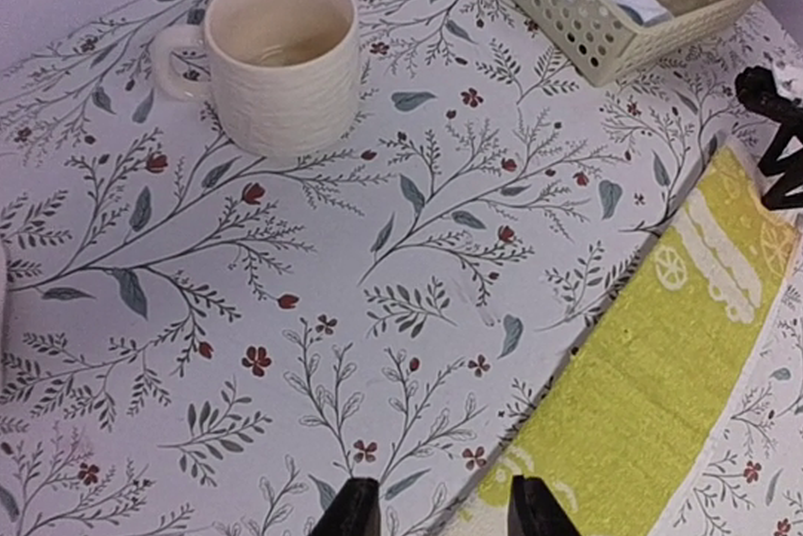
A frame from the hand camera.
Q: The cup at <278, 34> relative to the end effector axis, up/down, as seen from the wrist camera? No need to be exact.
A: Up by 80 mm
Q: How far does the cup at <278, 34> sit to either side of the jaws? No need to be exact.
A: Left by 113 mm
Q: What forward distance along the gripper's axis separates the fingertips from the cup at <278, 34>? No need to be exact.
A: 278 mm
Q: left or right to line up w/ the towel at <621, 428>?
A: Right
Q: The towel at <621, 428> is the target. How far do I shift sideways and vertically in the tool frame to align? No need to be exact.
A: Right by 110 mm, down by 143 mm
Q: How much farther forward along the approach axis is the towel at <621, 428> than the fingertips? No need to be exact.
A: 150 mm
